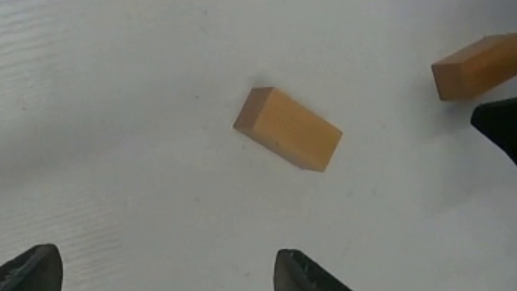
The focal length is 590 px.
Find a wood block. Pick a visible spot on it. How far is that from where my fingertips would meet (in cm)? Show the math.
Where the fingertips would meet: pixel (166, 259), depth ≈ 14.9 cm
Wood block: pixel (276, 122), depth ≈ 30.1 cm
Forward = object depth − fingertip depth = 30.1 − 14.9 = 15.2 cm
Right of the fingertips ≈ 5.1 cm
Down from the fingertips ≈ -5.3 cm
Distance = √(forward² + right² + down²) = √(15.2² + 5.1² + (-5.3)²) = 16.9 cm
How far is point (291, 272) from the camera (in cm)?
12.7
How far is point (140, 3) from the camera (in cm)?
29.3
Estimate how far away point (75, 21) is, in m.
0.283
